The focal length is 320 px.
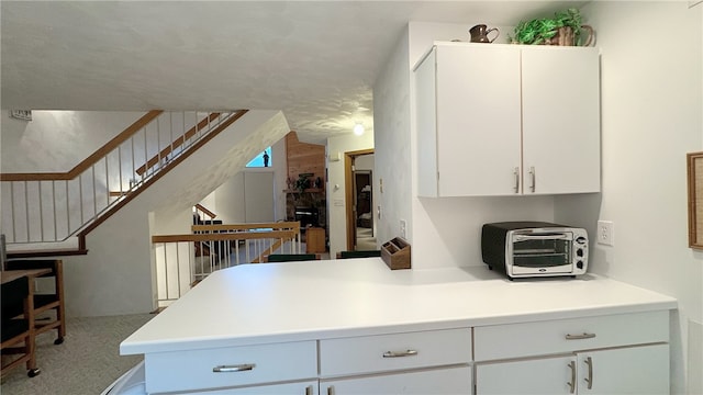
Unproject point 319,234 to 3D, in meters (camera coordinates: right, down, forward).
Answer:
(-0.67, 0.76, 6.52)

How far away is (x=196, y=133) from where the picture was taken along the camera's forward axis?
4301 millimetres

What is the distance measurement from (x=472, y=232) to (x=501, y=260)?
0.98 feet

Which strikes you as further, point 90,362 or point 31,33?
point 90,362

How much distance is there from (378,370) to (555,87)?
5.22 feet

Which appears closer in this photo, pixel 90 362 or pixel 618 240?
pixel 618 240

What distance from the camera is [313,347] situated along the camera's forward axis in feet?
3.72

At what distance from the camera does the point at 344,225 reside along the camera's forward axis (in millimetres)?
5805

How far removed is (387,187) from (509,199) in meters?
0.92

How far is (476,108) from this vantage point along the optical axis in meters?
1.59

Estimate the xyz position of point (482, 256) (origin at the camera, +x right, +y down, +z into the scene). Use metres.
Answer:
(0.80, 0.36, 1.93)

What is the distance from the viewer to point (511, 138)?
63.1 inches

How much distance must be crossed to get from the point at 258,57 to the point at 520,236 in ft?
6.77

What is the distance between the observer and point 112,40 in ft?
6.54

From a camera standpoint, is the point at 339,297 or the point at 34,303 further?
the point at 34,303

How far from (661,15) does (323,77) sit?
6.85 ft

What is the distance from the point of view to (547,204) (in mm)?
2037

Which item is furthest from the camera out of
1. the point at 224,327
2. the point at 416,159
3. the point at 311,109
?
the point at 311,109

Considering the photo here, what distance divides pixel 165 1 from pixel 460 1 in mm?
1532

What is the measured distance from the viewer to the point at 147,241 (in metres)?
3.76

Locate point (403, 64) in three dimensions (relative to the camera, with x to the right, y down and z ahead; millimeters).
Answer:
(326, -835, 1983)

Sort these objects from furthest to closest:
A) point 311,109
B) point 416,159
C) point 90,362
1. point 311,109
2. point 90,362
3. point 416,159

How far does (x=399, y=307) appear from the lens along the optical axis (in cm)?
131
